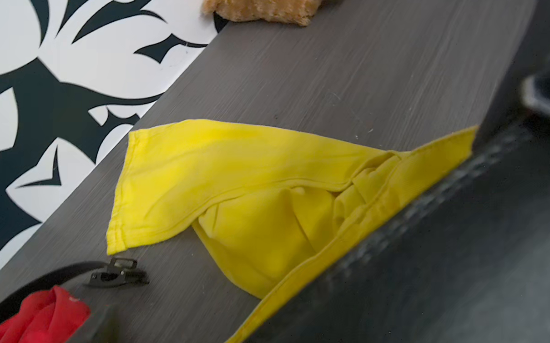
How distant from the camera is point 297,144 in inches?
14.34

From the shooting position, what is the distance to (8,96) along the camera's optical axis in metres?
0.38

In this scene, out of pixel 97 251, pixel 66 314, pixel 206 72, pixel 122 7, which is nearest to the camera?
pixel 66 314

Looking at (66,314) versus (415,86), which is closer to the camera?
(66,314)

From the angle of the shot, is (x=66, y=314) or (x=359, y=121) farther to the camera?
(x=359, y=121)

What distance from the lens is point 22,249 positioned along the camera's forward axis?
0.43m

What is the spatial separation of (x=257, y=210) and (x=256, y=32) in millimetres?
436

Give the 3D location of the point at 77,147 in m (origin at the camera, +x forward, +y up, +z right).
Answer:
(0.475, 0.038, -0.343)

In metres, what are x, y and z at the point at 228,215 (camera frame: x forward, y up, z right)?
(0.295, -0.039, -0.047)

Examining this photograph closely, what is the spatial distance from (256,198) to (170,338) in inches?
6.37

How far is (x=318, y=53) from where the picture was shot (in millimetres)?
514

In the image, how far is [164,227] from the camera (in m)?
0.38

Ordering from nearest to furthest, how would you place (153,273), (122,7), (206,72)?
(153,273), (122,7), (206,72)

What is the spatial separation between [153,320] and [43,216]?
299 millimetres

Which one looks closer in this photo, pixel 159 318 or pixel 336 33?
pixel 159 318

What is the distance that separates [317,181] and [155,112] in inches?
14.45

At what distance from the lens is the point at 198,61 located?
60.4cm

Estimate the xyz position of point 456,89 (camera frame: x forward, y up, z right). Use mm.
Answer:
(403, 94, 209)

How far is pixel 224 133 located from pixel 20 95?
0.31 metres

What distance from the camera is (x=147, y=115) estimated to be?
538mm

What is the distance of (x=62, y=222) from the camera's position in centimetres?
43.9

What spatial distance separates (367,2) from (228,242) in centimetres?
48.8

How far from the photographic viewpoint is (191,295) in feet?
1.07
